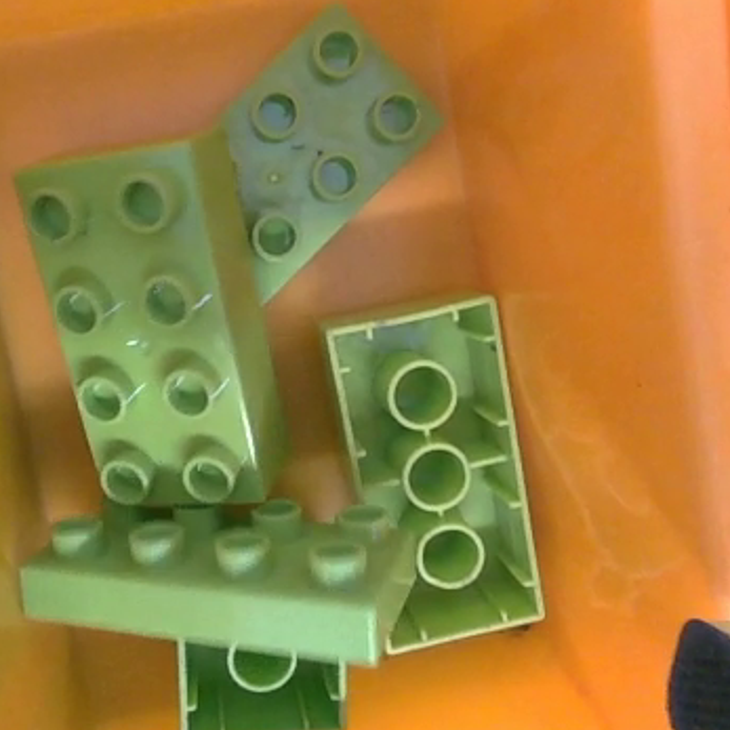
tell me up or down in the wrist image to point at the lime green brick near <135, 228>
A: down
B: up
B
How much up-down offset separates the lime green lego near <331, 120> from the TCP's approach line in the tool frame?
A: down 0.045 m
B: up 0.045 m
B
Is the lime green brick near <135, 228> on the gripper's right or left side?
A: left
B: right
A
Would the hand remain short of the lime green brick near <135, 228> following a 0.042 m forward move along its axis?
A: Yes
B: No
A
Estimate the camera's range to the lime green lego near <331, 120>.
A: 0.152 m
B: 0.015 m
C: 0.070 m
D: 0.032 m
A
